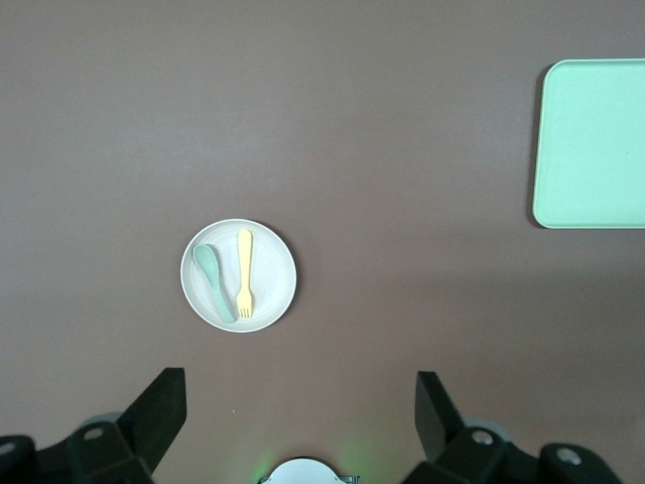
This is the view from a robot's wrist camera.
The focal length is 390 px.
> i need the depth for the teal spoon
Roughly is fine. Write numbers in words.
sixty-seven centimetres
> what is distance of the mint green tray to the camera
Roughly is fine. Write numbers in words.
sixty-three centimetres
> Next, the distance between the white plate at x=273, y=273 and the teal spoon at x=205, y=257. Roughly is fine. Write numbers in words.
twelve centimetres
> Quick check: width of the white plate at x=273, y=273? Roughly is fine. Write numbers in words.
twenty centimetres
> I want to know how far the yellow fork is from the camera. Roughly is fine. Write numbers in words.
sixty-eight centimetres
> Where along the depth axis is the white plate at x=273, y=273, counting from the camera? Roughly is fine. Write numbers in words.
sixty-eight centimetres
